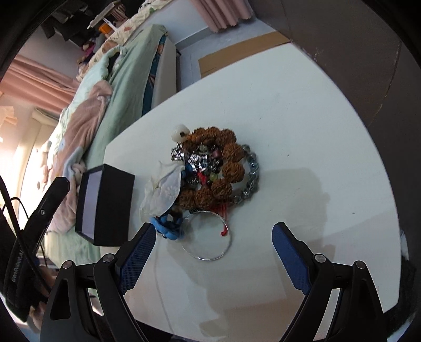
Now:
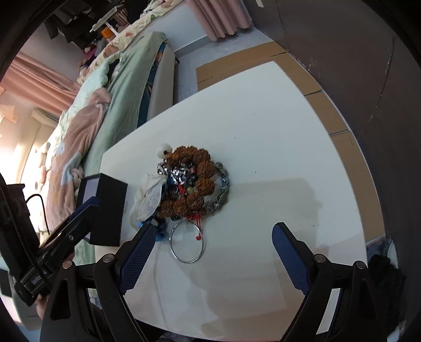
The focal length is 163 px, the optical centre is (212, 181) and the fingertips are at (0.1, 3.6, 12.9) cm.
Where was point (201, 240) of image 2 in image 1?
[228, 235]
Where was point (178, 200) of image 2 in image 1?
[198, 189]
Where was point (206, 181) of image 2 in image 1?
[235, 165]
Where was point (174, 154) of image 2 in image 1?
[194, 136]
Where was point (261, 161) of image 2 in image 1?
[293, 144]
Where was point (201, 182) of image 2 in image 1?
[229, 166]
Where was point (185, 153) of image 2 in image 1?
[207, 135]
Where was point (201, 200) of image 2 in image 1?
[230, 188]
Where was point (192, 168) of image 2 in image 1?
[216, 151]
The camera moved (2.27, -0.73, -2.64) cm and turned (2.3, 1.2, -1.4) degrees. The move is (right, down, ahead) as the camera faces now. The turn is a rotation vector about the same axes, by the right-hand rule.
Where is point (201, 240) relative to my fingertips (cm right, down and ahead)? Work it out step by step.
Match in image 1: (228, 235)
Lens distortion: small
Corrected for the turn = (228, 235) rotated by (-2.3, -1.2, 1.4) degrees = (223, 243)
Disparity in x = 223 - 201 = 22 px
Pixels from centre = 223 - 212 = 11 px
Depth = (focal length * move right - pixels from centre * move ahead) / disparity = (163 * 2.27 - 11 * (-2.64)) / 22 = (370.01 - (-29.04)) / 22 = 399.05 / 22 = 18.1 cm
Right of the camera ~ -1.3 cm
Down from the camera ~ 6.9 cm
From the fingertips = (right, down, depth) - fingertips = (-1.3, 6.9, 18.1) - (0.1, 3.6, 12.9) = (-1.4, 3.3, 5.2) cm
Is that point where the fingertips would close? no
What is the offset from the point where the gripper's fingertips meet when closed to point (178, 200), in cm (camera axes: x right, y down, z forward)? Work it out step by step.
Match in image 1: (198, 189)
Lens distortion: too large to triangulate
Depth by eye ~ 17.7 cm
Right of the camera ~ -3.9 cm
Down from the camera ~ 2.1 cm
From the fingertips = (right, down, depth) - fingertips = (-3.9, 2.1, 17.7) - (0.1, 3.6, 12.9) = (-4.0, -1.5, 4.8) cm
Is that point where the fingertips would close? no
